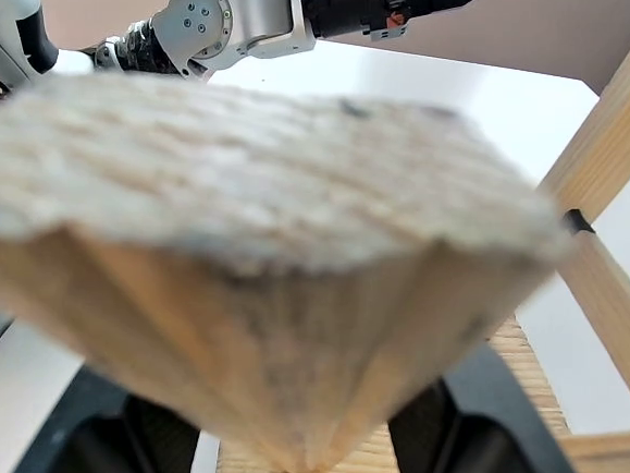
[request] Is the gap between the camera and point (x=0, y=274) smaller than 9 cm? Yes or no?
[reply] yes
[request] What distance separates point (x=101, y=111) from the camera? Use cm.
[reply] 4.6 cm
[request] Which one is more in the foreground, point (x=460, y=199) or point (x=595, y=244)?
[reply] point (x=460, y=199)
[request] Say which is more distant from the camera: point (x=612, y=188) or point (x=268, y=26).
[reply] point (x=268, y=26)
